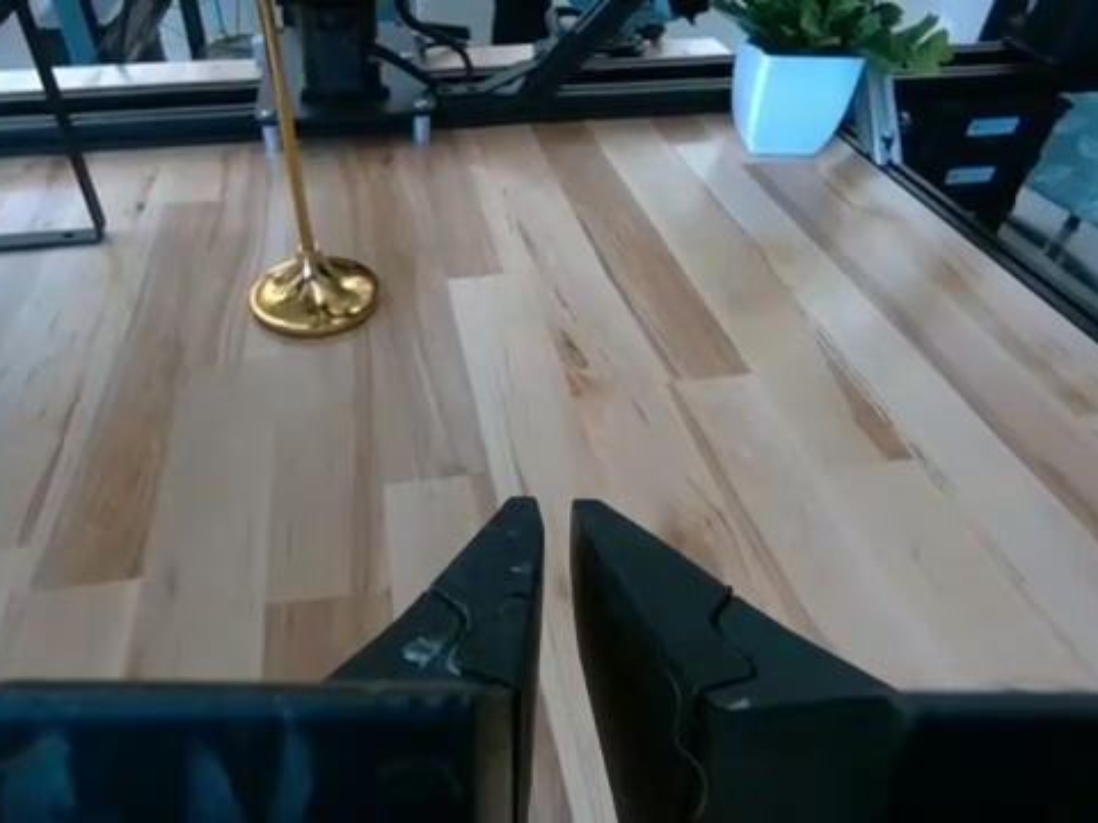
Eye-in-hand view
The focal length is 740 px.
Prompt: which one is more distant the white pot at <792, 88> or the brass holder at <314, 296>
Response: the white pot

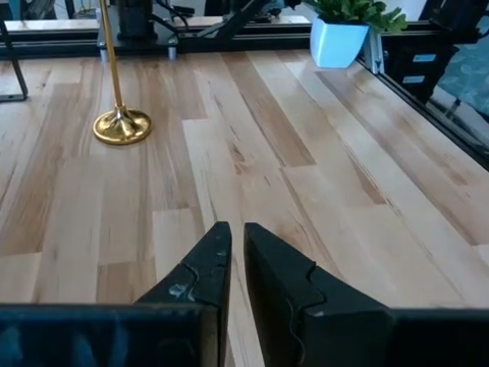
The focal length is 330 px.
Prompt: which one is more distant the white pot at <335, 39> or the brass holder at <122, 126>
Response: the white pot

